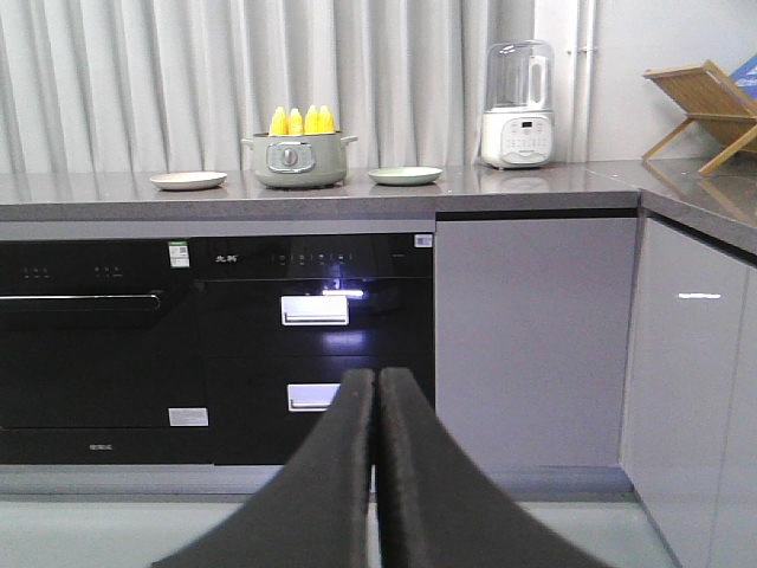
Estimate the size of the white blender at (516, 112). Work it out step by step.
Physical size ≈ 35.6 cm
Edge pixels: (516, 42), (516, 167)
Apparent size = 167 - 42 = 125 px
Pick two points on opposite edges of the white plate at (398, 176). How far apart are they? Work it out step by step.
Physical size ≈ 17.9 cm
Edge pixels: (369, 176), (439, 176)
Apparent size = 439 - 369 = 70 px
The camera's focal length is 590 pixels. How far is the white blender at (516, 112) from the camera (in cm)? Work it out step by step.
Distance from the camera = focal length · physical size / apparent size = 590 · 35.6 / 125 = 168.0 cm
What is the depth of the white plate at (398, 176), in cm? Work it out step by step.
Distance from the camera = focal length · physical size / apparent size = 590 · 17.9 / 70 = 150.9 cm
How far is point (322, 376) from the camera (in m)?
1.48
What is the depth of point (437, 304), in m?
1.41
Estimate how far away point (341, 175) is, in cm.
150.0
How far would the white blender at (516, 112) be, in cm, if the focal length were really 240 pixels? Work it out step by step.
Distance from the camera = focal length · physical size / apparent size = 240 · 35.6 / 125 = 68.4 cm
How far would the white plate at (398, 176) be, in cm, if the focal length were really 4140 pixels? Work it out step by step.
Distance from the camera = focal length · physical size / apparent size = 4140 · 17.9 / 70 = 1058.7 cm
